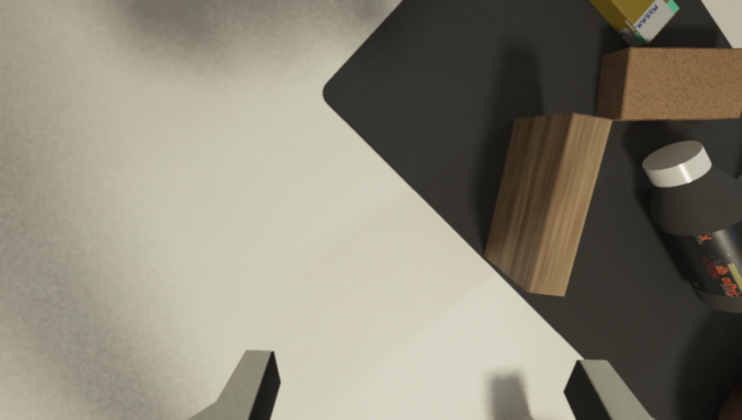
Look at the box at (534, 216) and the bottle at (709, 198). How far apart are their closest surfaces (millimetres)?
62 millimeters
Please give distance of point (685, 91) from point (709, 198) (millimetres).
65 millimeters
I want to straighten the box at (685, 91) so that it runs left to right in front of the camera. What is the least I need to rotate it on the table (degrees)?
1 deg
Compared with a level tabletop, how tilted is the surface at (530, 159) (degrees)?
90 deg
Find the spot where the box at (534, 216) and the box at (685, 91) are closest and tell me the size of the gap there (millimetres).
34 millimeters
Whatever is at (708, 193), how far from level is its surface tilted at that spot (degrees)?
29 deg
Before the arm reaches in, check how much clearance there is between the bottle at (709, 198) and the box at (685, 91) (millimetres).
14 millimeters
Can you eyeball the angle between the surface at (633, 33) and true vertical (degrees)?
1 deg
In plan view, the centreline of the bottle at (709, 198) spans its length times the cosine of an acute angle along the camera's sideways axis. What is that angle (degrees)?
53 deg
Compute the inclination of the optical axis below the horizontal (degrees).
77 deg
